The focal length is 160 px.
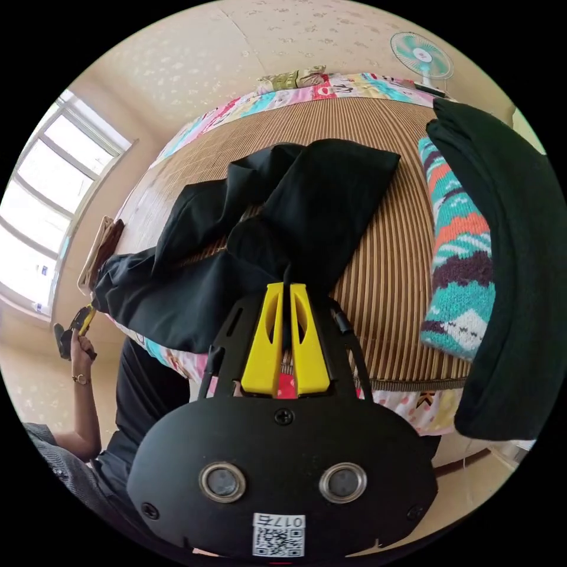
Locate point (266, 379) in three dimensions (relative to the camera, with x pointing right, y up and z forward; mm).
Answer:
(-6, -37, 61)

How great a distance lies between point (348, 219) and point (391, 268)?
76mm

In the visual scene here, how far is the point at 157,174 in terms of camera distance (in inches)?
22.05

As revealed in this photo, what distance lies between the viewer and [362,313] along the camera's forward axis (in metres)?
0.15

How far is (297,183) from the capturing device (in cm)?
16.8

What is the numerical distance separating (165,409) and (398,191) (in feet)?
2.17

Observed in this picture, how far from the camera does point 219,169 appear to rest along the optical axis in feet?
1.10

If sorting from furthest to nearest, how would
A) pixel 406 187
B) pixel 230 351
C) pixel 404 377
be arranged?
pixel 406 187 → pixel 404 377 → pixel 230 351

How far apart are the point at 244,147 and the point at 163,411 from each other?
2.376ft

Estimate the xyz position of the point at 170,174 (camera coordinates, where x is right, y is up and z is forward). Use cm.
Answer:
(-43.5, 45.0, 46.5)

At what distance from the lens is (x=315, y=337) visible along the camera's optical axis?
0.259 ft

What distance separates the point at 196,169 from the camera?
38.5 centimetres

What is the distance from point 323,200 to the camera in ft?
0.57

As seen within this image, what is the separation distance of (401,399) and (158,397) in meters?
0.50

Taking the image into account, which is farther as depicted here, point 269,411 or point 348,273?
point 348,273

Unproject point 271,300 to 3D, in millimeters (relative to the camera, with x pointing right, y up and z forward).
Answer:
(-6, -7, 101)

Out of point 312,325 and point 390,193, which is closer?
point 312,325

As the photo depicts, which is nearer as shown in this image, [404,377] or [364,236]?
[404,377]

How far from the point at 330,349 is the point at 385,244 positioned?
156 millimetres

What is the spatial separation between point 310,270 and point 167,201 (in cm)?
49.5

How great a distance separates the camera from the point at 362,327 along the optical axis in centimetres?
15.1

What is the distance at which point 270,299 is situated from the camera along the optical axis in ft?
0.33

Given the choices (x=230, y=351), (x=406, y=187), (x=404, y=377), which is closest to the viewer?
(x=230, y=351)
